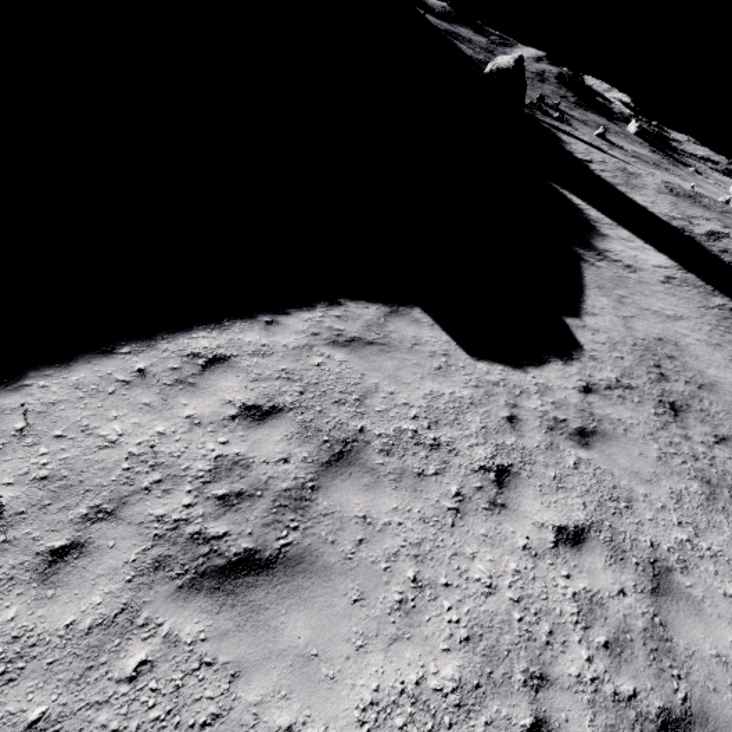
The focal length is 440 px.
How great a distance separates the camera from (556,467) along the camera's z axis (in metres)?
6.38

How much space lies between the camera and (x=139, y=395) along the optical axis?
521 cm

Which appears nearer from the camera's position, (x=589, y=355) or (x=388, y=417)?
(x=388, y=417)

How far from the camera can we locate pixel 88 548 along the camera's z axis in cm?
380

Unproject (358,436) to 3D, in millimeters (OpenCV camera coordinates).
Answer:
(-90, 897, 5688)

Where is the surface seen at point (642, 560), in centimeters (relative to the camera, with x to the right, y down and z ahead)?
(347, 244, 545)

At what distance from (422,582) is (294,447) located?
202 centimetres

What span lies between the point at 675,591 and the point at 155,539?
583 centimetres

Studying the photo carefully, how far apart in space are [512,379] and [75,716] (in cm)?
707

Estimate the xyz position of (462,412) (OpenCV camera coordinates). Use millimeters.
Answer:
(1482, 716, 6745)

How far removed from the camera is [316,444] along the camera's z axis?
538 centimetres

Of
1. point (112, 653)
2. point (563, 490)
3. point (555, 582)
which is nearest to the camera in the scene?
point (112, 653)

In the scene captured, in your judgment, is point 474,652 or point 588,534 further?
point 588,534

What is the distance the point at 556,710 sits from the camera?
12.4 feet

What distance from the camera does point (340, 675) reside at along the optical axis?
359 cm

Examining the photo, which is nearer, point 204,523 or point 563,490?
point 204,523

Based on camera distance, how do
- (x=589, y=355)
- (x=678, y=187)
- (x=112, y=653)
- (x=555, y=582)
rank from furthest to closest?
(x=678, y=187) → (x=589, y=355) → (x=555, y=582) → (x=112, y=653)

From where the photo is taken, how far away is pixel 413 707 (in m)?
3.54

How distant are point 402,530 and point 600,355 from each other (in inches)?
298

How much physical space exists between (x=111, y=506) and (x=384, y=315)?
18.1 ft

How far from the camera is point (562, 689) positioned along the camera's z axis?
3.94m

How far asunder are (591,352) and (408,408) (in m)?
5.88

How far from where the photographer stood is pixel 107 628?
11.2ft
